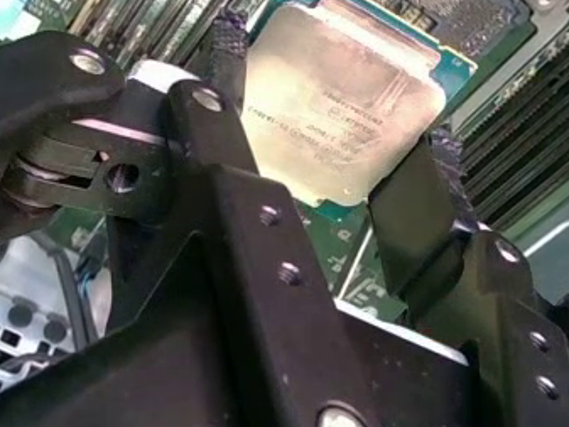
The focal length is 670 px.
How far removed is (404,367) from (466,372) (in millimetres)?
12

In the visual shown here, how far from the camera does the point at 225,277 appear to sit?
77 millimetres

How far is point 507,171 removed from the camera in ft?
0.748

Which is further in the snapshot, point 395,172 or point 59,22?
point 59,22

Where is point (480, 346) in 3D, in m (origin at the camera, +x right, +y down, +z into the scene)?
(0.028, 0.019, 0.097)

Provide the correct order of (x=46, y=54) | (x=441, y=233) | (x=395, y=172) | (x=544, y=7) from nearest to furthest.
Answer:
(x=46, y=54) < (x=441, y=233) < (x=395, y=172) < (x=544, y=7)

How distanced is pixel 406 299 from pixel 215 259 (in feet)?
0.210

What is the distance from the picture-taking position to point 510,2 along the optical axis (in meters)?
0.190

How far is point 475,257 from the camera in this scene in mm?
120

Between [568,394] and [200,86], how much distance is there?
73 mm

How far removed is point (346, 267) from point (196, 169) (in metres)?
0.172

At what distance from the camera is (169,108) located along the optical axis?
110 mm

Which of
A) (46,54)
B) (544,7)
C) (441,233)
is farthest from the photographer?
(544,7)

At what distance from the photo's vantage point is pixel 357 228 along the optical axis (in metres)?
0.248

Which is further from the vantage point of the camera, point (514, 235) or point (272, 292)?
point (514, 235)

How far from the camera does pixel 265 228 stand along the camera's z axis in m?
0.084

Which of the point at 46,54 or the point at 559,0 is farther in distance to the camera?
the point at 559,0

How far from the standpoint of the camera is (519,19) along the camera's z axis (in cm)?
19.1

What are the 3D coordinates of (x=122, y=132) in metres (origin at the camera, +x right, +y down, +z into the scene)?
(-0.025, -0.012, 0.102)

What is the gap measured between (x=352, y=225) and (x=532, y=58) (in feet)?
0.280

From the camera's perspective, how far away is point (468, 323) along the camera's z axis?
106 mm

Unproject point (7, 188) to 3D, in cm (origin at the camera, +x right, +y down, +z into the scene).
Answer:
(-4.2, -0.4, 10.0)

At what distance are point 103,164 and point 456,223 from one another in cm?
6.6
